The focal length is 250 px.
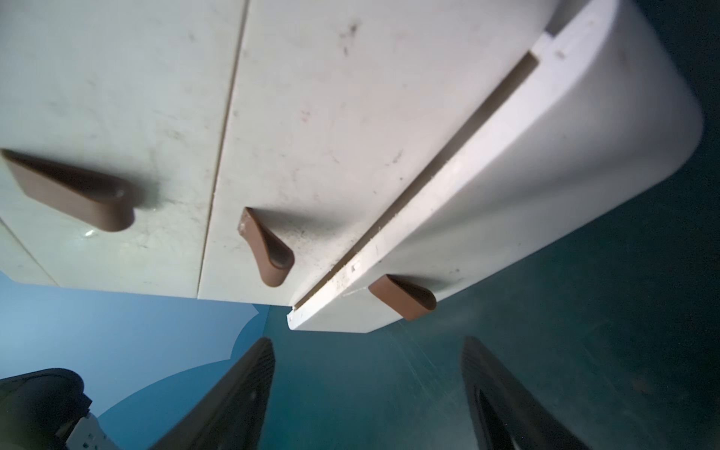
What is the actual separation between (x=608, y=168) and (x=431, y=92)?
0.069m

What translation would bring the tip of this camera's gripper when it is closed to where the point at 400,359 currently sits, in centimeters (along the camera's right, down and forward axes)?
(3.2, 5.5, 10.4)

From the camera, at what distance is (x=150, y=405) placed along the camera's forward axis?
62.7 centimetres

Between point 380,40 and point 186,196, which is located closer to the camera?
point 380,40

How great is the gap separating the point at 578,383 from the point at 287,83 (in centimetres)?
15.3

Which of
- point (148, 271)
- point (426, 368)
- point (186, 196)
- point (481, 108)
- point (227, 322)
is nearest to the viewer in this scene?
point (481, 108)

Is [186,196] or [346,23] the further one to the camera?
[186,196]

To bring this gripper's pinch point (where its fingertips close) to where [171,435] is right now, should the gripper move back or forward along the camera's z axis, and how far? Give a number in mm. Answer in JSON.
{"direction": "back", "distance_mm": 39}

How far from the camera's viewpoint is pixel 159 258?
14.2 centimetres

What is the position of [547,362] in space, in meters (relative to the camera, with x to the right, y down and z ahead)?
(0.087, 0.063, 0.116)

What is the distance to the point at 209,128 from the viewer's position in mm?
78

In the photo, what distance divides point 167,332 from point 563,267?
31.95 inches

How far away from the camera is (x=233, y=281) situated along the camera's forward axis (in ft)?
0.569

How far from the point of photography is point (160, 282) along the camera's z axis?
16.6 centimetres

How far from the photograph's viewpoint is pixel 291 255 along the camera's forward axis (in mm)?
113

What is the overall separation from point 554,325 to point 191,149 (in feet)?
0.539

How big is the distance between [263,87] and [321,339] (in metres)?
0.326

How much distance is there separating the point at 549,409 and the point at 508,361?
0.022 meters

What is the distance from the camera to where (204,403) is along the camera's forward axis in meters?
0.063

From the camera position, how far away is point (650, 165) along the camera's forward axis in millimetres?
88

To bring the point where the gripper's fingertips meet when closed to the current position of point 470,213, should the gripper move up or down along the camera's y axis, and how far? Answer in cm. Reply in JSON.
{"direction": "up", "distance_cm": 5.2}

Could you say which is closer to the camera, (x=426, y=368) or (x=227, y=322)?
(x=426, y=368)

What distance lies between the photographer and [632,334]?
0.094m

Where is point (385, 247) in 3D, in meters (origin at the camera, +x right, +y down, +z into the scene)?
(0.013, 0.014, 0.123)

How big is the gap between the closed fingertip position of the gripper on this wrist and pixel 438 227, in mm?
58

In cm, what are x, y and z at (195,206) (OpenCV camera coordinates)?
(-7.0, -0.4, 10.8)

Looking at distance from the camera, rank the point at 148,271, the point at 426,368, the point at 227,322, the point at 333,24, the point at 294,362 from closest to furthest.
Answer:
the point at 333,24 → the point at 148,271 → the point at 426,368 → the point at 294,362 → the point at 227,322
